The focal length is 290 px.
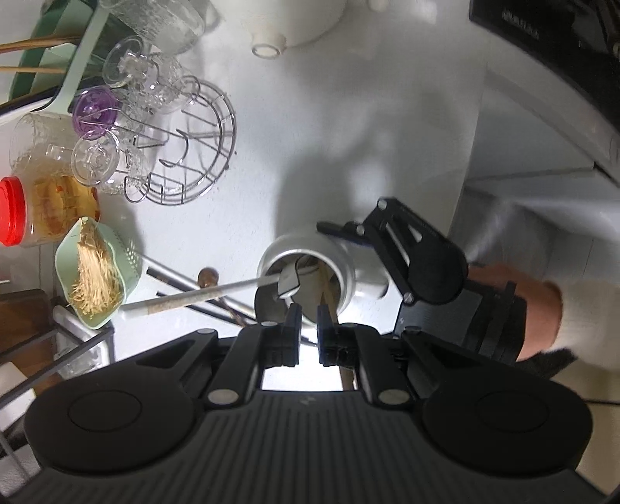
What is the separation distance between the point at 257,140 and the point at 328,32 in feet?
0.576

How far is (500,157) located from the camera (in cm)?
61.1

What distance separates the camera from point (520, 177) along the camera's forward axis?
65.6cm

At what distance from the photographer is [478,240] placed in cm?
106.5

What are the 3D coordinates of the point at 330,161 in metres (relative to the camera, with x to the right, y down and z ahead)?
(0.025, -0.095, 0.331)

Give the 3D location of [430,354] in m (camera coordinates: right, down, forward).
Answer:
(0.036, 0.033, 0.076)

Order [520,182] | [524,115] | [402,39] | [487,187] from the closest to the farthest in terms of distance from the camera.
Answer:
1. [402,39]
2. [524,115]
3. [520,182]
4. [487,187]

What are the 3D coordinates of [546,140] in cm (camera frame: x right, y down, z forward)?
(45.0, -19.5, 38.9)

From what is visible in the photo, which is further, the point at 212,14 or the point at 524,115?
the point at 524,115

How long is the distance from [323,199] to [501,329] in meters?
0.251

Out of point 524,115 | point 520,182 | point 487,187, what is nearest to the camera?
point 524,115

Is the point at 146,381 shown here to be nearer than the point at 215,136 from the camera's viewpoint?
Yes

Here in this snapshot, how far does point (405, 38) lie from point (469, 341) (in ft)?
1.195

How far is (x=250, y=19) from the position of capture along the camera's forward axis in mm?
240

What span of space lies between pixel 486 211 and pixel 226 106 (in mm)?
1093

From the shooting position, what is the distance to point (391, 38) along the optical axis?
0.984ft

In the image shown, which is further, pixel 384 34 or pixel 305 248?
pixel 384 34

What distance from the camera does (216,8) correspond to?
241 millimetres

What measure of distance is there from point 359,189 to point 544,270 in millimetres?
1279

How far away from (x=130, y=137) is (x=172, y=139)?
0.078 meters

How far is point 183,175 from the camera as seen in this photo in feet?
1.137

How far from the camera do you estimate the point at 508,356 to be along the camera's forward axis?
11.5 centimetres

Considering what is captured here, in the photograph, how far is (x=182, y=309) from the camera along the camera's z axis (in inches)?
14.70
